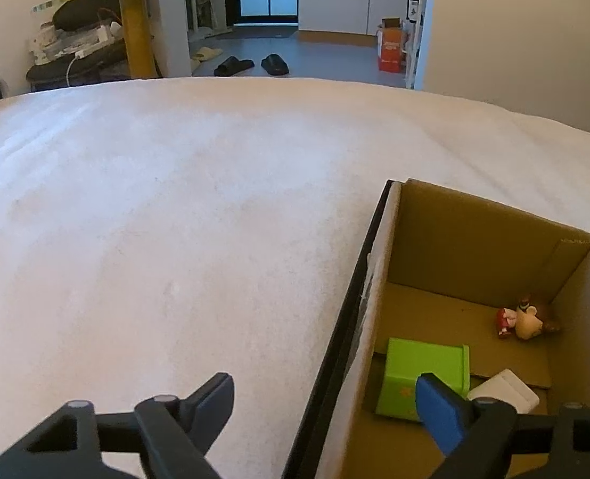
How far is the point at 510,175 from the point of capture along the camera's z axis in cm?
45.6

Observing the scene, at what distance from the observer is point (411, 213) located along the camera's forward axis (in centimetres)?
25.5

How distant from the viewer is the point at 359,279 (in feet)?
1.004

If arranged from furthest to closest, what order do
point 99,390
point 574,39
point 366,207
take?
point 574,39, point 366,207, point 99,390

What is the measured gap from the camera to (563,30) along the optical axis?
112.5cm

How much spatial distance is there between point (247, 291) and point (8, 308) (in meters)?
0.241

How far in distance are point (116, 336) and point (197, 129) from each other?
1.159ft

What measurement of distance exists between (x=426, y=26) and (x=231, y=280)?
1467 mm

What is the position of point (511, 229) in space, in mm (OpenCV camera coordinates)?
(143, -10, 237)

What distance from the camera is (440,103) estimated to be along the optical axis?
61.7 centimetres

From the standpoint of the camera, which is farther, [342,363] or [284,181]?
[284,181]

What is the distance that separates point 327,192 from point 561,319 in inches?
10.32

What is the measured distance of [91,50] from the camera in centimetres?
119.8

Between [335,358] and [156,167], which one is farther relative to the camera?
[156,167]

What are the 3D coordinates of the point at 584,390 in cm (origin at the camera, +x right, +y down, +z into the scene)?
(17.7, 8.8, 18.2)

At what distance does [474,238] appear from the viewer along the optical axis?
25.0 cm

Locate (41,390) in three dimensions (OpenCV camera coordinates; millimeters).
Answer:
(-200, 109, 246)

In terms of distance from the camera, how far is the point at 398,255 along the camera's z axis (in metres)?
0.280

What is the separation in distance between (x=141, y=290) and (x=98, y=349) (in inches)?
2.54

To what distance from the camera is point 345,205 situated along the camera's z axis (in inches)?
15.75

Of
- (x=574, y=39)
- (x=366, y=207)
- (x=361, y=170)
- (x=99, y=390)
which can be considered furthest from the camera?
(x=574, y=39)

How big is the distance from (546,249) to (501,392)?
0.338 ft

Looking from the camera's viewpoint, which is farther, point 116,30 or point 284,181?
point 116,30
